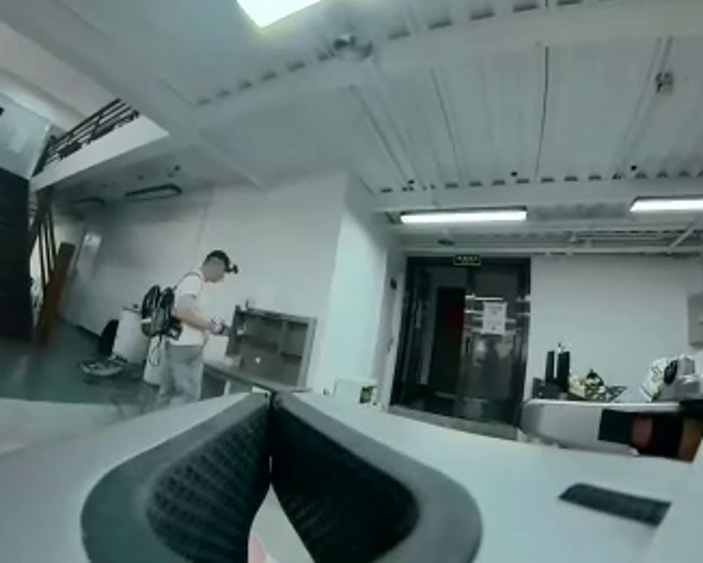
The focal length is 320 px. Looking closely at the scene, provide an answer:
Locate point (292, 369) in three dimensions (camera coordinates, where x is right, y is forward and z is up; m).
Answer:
(-0.544, 3.084, -0.857)

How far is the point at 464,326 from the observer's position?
5.756 metres

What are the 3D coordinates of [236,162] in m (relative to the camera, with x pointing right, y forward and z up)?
(-1.269, 3.341, 1.337)

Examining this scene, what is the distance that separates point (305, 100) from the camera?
251.6 cm

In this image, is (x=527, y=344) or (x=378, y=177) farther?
(x=527, y=344)

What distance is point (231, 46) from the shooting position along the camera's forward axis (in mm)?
1896

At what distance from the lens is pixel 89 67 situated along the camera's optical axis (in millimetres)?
1637

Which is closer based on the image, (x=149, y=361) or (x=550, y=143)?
(x=550, y=143)

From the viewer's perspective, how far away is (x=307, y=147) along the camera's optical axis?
10.785ft

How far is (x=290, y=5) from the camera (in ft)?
3.802

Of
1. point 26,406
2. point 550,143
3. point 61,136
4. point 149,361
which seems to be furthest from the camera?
point 61,136

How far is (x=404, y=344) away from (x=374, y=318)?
1787 millimetres

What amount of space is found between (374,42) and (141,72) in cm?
193.1

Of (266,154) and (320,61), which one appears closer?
(320,61)

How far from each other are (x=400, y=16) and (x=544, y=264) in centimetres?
488.9

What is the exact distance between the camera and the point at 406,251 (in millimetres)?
5711

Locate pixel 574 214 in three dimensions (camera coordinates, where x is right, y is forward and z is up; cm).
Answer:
(313.1, 427.1, 82.6)

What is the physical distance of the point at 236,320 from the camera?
11.272 ft

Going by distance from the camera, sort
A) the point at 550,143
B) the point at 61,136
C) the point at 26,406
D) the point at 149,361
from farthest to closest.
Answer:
the point at 61,136 → the point at 149,361 → the point at 550,143 → the point at 26,406

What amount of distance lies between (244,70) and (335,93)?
0.770m

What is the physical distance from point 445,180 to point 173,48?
3123 mm

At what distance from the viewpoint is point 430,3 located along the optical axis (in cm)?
156.8

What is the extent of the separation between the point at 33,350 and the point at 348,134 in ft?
14.392
